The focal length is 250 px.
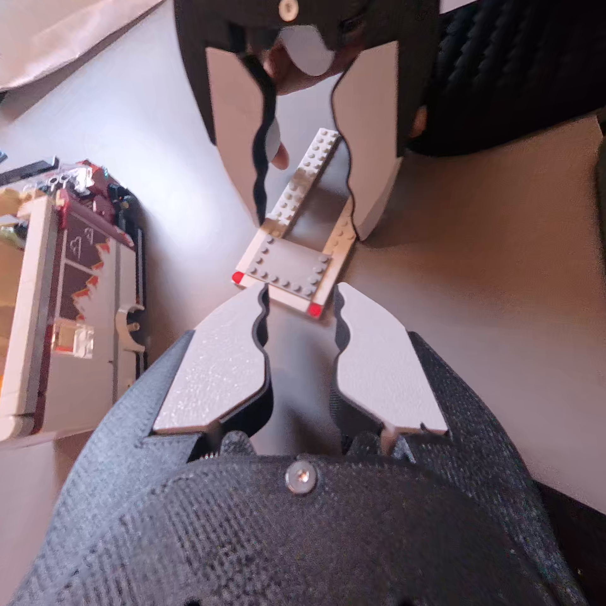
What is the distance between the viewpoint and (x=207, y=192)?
8.05 inches

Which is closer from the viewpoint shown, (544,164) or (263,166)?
(263,166)

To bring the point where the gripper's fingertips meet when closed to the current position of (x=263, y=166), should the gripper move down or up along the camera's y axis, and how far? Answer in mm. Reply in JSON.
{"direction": "up", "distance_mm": 71}

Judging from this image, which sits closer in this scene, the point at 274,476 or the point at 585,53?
the point at 274,476

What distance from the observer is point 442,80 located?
0.180 meters

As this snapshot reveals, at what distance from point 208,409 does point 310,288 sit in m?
0.105

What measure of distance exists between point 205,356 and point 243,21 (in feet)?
0.419

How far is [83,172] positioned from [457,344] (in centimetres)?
25.6

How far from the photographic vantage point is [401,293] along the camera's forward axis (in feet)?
0.511

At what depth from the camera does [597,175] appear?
0.522 ft

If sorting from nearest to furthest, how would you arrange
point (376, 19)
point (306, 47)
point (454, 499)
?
1. point (454, 499)
2. point (376, 19)
3. point (306, 47)

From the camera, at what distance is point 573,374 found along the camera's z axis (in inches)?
5.10

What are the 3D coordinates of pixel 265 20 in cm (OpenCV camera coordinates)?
(-1.4, -10.7, 9.7)

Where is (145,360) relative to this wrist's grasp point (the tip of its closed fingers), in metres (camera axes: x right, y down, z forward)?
(-0.103, 0.047, 0.022)

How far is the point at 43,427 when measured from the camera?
0.100 m

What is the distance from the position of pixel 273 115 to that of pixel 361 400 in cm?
14.2

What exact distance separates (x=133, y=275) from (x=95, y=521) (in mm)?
161

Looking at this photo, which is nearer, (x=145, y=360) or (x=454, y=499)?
(x=454, y=499)

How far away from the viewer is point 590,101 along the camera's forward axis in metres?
0.169

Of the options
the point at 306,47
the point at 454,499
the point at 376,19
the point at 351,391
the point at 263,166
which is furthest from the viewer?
the point at 263,166

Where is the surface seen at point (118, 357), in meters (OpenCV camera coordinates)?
(-0.104, 0.031, 0.144)

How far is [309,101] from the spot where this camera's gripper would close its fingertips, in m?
0.182

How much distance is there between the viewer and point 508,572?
3.9 centimetres

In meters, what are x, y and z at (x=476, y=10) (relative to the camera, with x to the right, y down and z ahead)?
(0.133, -0.225, 0.195)

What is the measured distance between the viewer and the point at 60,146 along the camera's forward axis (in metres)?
0.250

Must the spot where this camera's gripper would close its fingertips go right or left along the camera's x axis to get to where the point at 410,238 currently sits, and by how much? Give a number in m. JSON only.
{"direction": "right", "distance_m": 0.071}

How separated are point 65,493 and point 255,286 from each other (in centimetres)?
8.7
